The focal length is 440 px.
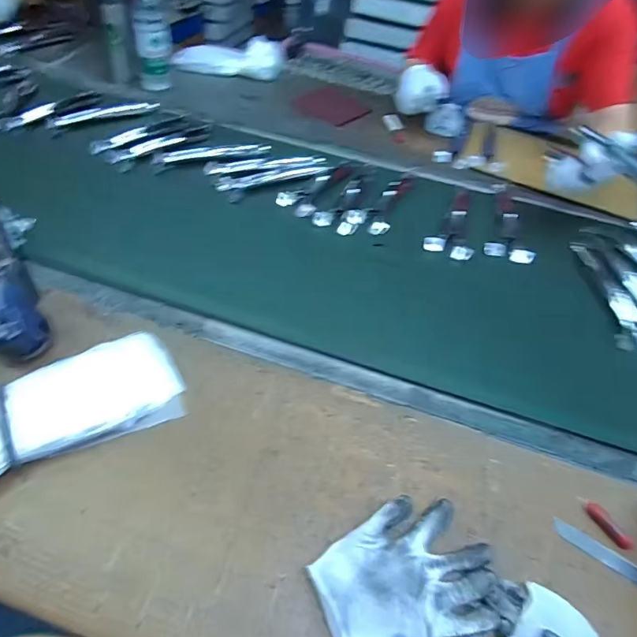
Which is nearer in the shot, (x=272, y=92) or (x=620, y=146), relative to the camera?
(x=620, y=146)

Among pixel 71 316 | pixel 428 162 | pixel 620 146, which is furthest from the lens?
pixel 428 162

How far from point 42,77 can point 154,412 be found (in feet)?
3.096

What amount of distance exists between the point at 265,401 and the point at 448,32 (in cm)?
96.6

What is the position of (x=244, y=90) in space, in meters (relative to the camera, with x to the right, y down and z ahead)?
(-0.180, -0.551, 1.019)

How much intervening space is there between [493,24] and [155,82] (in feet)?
2.498

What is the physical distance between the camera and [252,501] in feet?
1.519

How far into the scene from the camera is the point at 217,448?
489mm

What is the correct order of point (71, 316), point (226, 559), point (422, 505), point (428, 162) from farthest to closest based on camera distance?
point (428, 162) → point (71, 316) → point (422, 505) → point (226, 559)

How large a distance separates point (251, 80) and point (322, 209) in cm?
53.4

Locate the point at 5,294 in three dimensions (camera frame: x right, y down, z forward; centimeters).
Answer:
(-32.3, -2.5, 42.3)

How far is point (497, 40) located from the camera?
3.179 feet

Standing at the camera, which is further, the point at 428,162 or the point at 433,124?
the point at 433,124

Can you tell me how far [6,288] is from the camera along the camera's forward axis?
0.422 m

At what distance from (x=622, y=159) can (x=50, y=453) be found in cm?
89.0

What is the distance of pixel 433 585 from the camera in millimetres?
434

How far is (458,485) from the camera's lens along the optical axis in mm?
511

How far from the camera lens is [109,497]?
442 millimetres

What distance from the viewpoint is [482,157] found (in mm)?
936

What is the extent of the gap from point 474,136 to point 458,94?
149 mm

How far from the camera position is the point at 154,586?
405 mm

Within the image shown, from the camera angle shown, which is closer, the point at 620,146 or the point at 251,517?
the point at 251,517

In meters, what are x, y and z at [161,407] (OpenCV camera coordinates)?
(-0.184, 0.103, 0.500)
